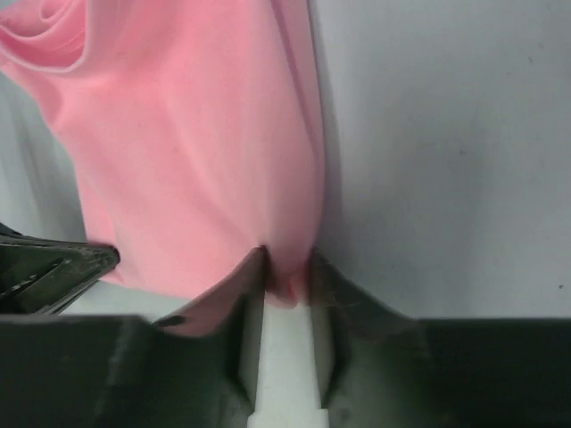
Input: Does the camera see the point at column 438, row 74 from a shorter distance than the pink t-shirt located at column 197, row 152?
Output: yep
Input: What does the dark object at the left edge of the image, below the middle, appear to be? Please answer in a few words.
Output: Part of another black gripper
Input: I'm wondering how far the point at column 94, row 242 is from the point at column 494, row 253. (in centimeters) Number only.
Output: 24.9
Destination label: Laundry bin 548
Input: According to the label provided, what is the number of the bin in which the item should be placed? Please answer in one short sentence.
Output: The item should be placed in bin number 548.
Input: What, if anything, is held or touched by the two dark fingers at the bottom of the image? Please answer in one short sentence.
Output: The fingers are gripping the lower end of a piece of pink cloth.
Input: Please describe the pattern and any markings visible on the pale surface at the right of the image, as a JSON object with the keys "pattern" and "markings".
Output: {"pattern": "plain", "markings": "a few small dark specks"}
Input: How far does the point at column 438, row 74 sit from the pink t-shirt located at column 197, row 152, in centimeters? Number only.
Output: 10.9
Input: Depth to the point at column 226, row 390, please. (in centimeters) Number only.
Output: 6.4
